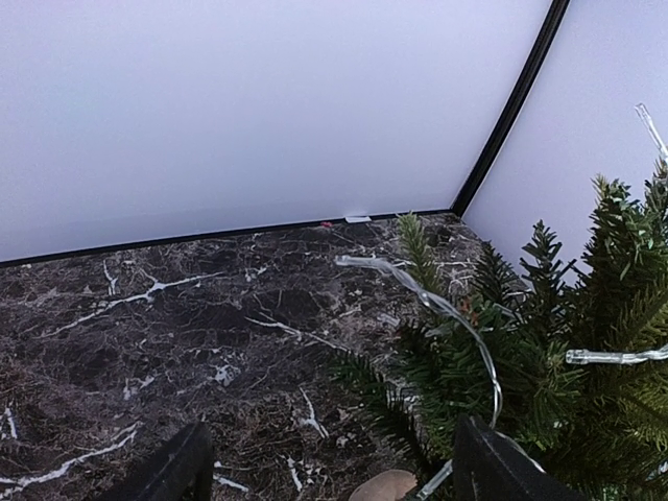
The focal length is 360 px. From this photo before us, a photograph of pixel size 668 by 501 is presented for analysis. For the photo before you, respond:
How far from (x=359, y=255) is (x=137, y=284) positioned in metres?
0.384

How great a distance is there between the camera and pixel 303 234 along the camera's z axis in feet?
2.140

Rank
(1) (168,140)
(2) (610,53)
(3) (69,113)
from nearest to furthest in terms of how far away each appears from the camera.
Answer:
(3) (69,113)
(1) (168,140)
(2) (610,53)

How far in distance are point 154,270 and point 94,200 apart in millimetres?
142

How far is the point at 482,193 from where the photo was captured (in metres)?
0.920

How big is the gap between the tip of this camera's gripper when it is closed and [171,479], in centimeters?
4.6

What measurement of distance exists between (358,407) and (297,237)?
32.7 cm

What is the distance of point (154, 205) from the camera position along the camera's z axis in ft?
1.687

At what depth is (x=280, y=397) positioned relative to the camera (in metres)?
0.398

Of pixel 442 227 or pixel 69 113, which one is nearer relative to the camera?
pixel 69 113

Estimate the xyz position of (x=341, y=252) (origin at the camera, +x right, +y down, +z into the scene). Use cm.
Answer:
(3.0, 0.0, 64.9)

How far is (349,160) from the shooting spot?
662mm

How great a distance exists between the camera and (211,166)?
52.4cm

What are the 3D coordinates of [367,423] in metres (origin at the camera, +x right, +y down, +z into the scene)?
(0.052, 0.208, 0.401)

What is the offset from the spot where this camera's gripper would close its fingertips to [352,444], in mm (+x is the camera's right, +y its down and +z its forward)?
(29, 169, 282)

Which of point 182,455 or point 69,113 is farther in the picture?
point 69,113

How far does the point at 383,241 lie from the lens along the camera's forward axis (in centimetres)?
71.0

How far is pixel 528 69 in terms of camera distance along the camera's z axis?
70.8 centimetres

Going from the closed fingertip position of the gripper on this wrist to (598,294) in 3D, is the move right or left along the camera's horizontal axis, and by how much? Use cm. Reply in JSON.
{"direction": "right", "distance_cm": 11.7}

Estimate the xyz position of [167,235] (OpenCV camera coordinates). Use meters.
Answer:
(-0.265, -0.028, 0.564)

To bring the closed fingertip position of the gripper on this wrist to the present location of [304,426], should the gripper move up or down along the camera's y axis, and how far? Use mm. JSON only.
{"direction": "down", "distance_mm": 146}

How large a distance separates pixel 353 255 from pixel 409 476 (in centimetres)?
40.5

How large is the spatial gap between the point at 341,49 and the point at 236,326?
43.5 cm

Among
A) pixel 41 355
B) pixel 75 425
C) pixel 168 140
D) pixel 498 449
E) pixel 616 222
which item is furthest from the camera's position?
pixel 168 140

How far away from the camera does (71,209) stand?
0.437 m

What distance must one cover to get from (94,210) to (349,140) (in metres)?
0.447
